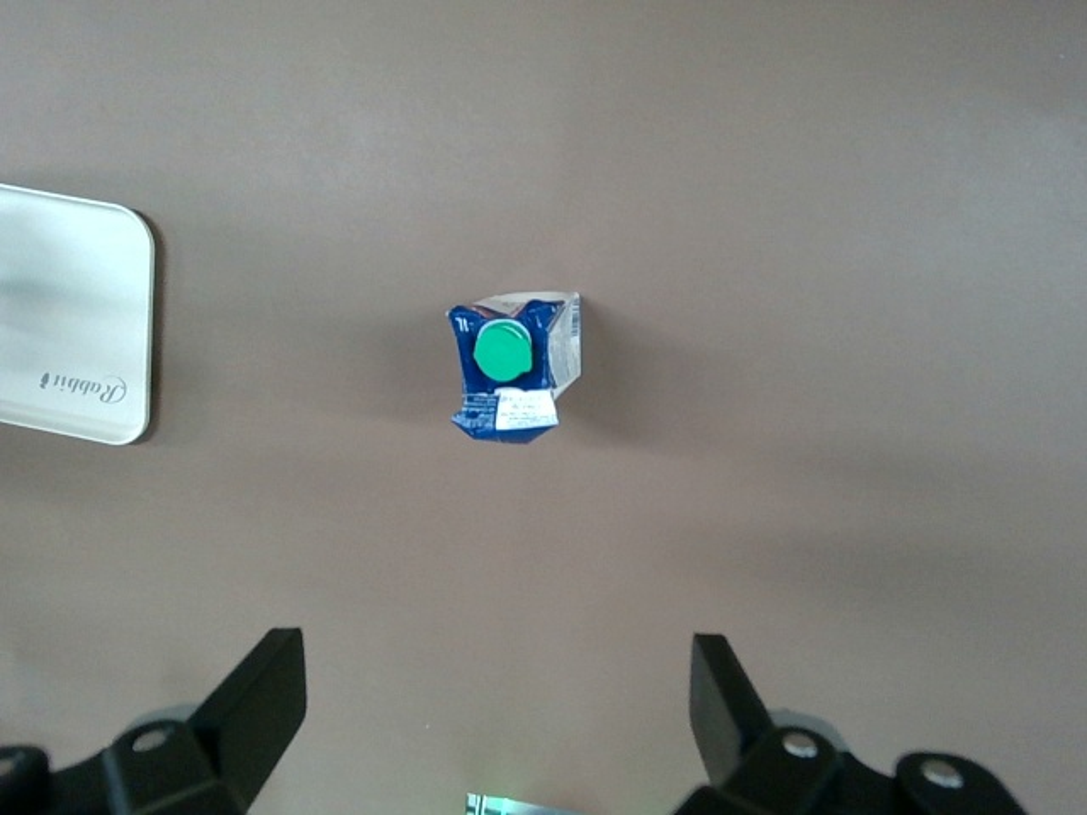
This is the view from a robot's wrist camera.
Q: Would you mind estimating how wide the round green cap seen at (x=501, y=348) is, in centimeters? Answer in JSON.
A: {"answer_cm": 3.2}
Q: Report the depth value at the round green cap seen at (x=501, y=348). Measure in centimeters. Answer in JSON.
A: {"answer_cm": 36.3}
